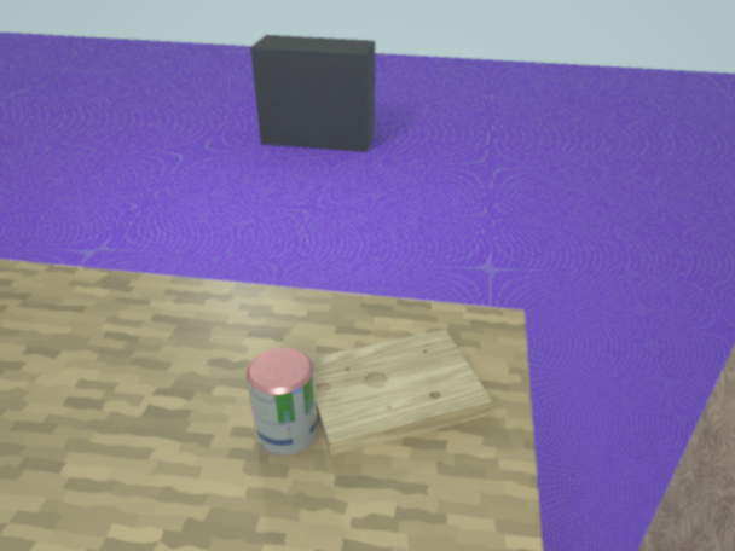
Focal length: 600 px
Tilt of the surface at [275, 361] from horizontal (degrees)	0 degrees
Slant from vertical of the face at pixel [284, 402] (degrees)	0 degrees
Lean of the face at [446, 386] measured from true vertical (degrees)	90 degrees
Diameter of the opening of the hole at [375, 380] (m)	0.03 m
